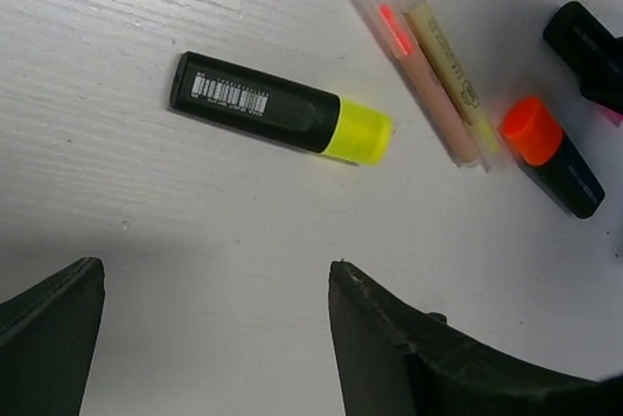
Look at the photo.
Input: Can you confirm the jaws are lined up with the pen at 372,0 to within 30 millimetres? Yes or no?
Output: No.
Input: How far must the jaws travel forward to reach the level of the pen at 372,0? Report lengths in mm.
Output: 143
